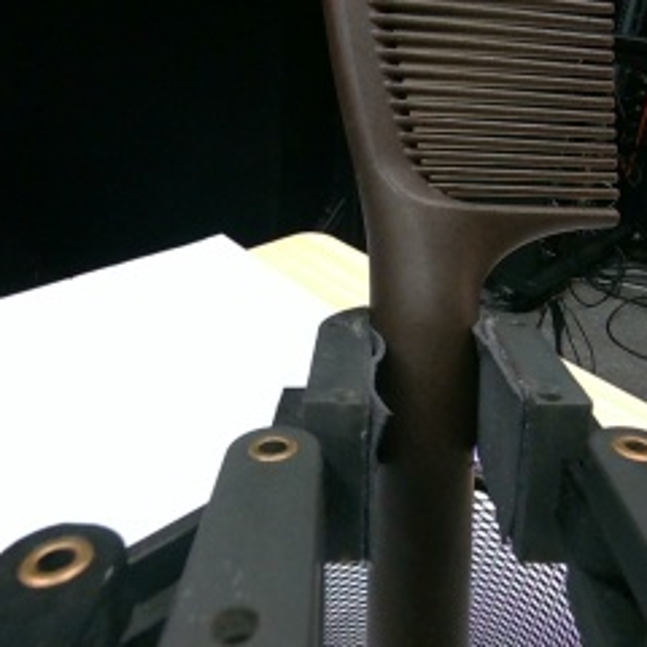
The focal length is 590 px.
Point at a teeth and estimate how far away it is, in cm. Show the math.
Pixel: (494, 66)
Edges: (392, 103), (613, 103)
Size in pixels = 613 - 392 = 221 px
Actual size ≈ 3.7 cm
Distance = focal length × actual size / size in pixels = 590 × 3.7 / 221 = 9.9 cm
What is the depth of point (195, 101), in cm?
86.6
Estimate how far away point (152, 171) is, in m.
0.84
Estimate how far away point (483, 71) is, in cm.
9.3
